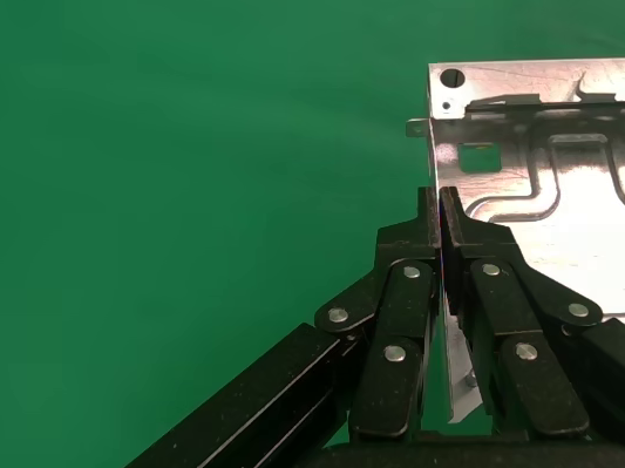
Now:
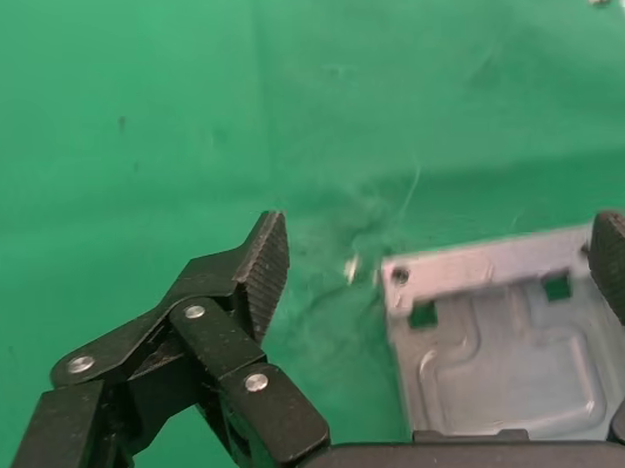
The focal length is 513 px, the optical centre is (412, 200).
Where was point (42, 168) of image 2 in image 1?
[258, 53]
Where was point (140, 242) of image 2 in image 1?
[327, 146]
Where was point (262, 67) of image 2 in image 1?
[473, 3]
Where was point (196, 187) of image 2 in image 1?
[386, 109]
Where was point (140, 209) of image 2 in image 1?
[333, 116]
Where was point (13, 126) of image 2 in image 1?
[239, 4]
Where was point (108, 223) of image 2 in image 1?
[304, 121]
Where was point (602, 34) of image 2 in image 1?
out of view
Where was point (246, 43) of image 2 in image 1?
out of view
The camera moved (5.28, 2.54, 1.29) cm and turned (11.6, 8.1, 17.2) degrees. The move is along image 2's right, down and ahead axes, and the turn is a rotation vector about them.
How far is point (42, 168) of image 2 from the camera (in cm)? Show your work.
In image 1: (258, 53)
Lens distortion: small
With the camera's turn undone = (258, 53) rotated by (-11.6, -8.1, -17.2) degrees = (158, 218)
Parallax in x = 158 − 42 = 116 px
Pixels from centre = 158 − 412 = -254 px
Depth = (focal length × move right − pixels from centre × move ahead) ÷ parallax = (513 × 5.28 − (-254) × 1.29) ÷ 116 = (2708.64 − (-327.66)) ÷ 116 = 3036.3 ÷ 116 = 26.2 cm
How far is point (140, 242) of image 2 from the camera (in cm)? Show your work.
In image 1: (327, 146)
Lens distortion: small
With the camera's turn undone = (327, 146) rotated by (-11.6, -8.1, -17.2) degrees = (253, 289)
Parallax in x = 253 − 140 = 113 px
Pixels from centre = 253 − 412 = -159 px
Depth = (focal length × move right − pixels from centre × move ahead) ÷ parallax = (513 × 5.28 − (-159) × 1.29) ÷ 113 = (2708.64 − (-205.11)) ÷ 113 = 2913.75 ÷ 113 = 25.8 cm
